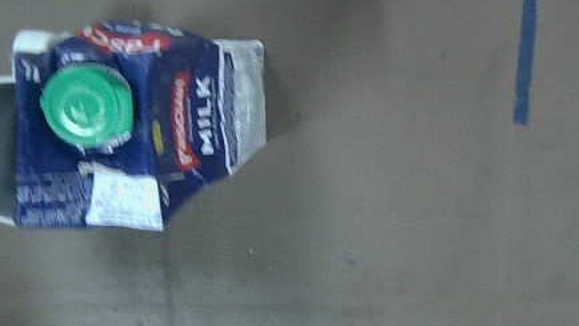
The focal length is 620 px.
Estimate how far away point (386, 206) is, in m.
0.44
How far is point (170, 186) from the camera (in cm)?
25.6
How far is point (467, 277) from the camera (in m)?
0.45
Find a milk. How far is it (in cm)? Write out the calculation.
Location: (124, 148)
Edges: (139, 23), (139, 229)
Size in the image = 229 - 23 = 206 px
Physical size: about 8.5 cm
Depth = focal length * physical size / size in the image = 620 * 8.5 / 206 = 25.6 cm
